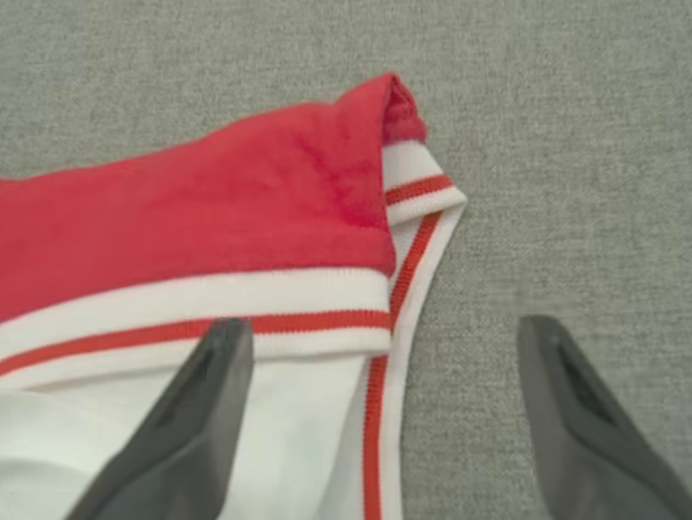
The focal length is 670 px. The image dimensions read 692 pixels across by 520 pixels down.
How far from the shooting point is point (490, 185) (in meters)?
0.167

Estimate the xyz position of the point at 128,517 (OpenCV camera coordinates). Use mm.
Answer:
(-23, 28, 72)

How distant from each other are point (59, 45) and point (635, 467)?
0.706ft

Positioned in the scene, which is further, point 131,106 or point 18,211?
point 131,106

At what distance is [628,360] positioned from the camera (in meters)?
0.139

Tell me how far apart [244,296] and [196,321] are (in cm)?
1.1

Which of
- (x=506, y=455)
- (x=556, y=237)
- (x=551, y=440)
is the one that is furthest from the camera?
(x=556, y=237)

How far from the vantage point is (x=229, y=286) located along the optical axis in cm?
14.0

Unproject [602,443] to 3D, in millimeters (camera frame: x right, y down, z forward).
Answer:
(31, 22, 81)

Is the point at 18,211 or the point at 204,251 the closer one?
the point at 204,251

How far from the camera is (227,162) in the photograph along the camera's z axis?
0.154m

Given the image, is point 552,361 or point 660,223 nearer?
point 552,361

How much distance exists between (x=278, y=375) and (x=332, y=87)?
0.303 ft

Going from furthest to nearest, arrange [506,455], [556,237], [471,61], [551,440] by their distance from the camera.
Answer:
[471,61]
[556,237]
[506,455]
[551,440]

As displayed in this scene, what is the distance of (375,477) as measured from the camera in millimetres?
134

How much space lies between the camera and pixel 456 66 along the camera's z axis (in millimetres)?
190

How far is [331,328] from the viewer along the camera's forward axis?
0.135 metres

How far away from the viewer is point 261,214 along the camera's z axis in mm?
147

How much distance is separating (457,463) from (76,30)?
0.607ft

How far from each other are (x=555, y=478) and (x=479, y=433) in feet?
0.170

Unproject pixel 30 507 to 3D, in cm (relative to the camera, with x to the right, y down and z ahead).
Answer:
(-5.9, 4.6, 12.4)

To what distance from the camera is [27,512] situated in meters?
0.124

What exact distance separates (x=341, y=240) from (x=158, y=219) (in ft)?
0.143
